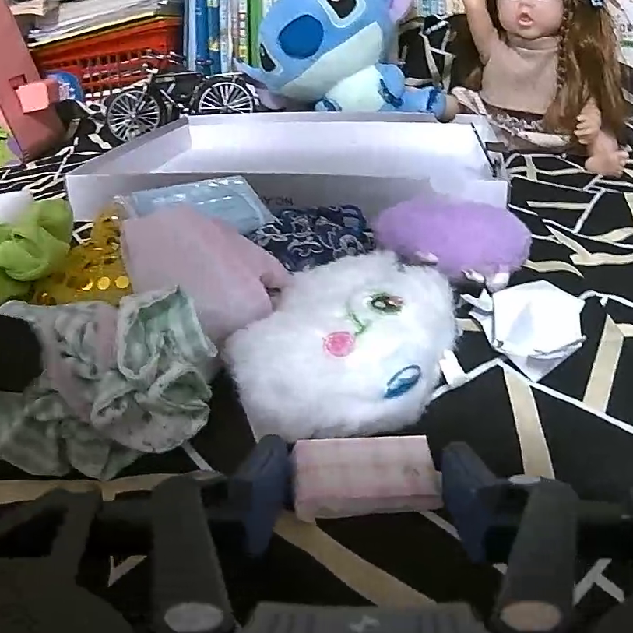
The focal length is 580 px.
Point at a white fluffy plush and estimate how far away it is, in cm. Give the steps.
Location: (352, 346)
Opposite edges: (228, 364), (456, 331)
Size in the image = √((456 − 228)² + (364 − 331)²) = 230 px
Physical size ≈ 7.5 cm
Depth = focal length × physical size ÷ size in the image = 580 × 7.5 ÷ 230 = 18.9 cm
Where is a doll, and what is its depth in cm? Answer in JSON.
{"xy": [546, 83], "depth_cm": 50.6}
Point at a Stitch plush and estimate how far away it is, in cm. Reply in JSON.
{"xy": [325, 37], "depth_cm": 50.0}
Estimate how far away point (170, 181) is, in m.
0.342
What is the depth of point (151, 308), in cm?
16.1
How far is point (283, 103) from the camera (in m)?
0.598
